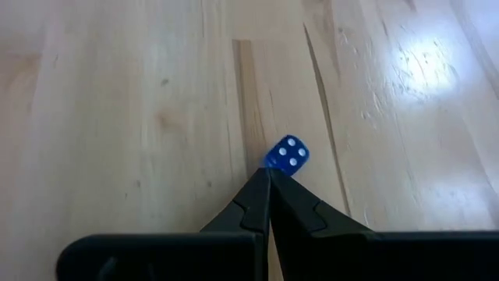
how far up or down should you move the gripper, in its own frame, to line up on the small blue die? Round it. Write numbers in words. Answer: up one centimetre
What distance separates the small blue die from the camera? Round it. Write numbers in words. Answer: eleven centimetres
